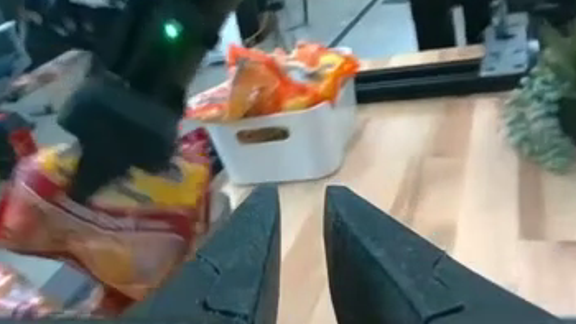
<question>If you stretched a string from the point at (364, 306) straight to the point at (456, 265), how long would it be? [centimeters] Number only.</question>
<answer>1.5</answer>
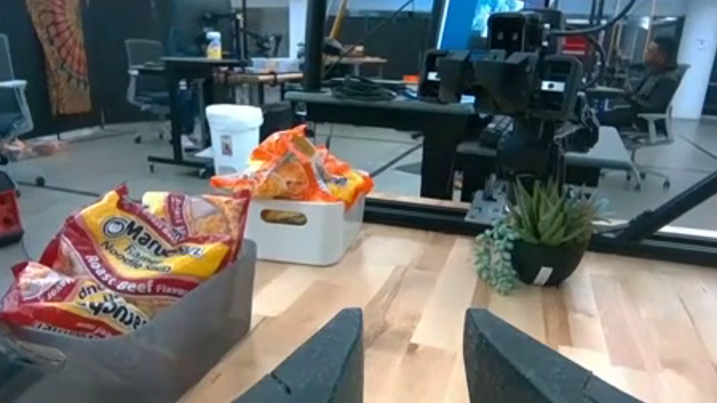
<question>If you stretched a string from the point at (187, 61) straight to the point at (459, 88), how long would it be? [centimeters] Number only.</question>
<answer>387.6</answer>
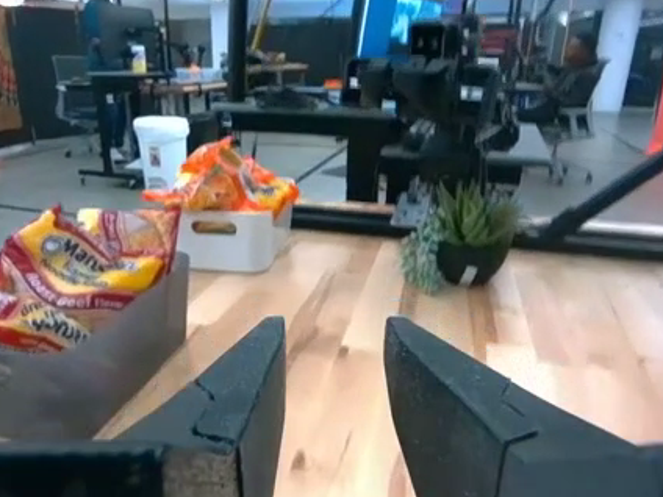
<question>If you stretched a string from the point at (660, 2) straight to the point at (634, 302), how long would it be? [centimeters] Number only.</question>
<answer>560.4</answer>
